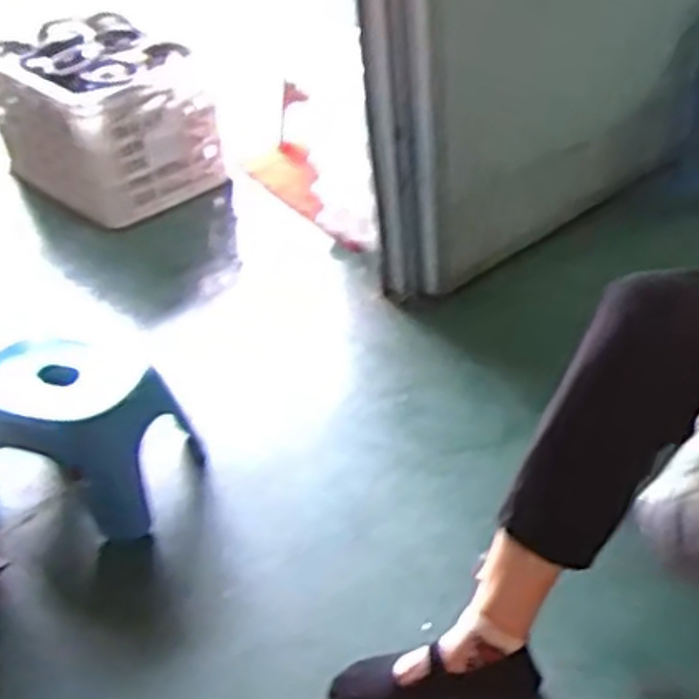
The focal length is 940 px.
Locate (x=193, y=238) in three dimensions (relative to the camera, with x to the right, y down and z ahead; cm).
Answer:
(-31.2, -21.5, 199.9)

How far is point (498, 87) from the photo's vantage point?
63.35 inches

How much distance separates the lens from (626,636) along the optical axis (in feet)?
3.533

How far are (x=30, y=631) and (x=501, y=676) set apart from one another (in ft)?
2.093

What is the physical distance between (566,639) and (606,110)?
1.074 meters

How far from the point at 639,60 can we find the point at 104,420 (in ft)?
3.875

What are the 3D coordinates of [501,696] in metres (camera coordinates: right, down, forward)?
(0.175, 0.398, 1.029)

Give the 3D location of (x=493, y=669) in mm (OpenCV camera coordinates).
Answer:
(165, 368, 1032)

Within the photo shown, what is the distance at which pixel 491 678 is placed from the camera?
1033mm

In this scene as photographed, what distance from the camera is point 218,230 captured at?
6.524 ft

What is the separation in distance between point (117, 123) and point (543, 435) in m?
1.269

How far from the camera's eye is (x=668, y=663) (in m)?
1.046

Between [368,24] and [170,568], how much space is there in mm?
857

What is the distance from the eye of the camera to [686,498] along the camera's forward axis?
0.760 meters

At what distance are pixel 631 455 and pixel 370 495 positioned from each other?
17.97 inches

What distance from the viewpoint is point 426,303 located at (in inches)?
67.69

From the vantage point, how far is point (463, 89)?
5.083ft

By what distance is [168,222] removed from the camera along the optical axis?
6.850ft
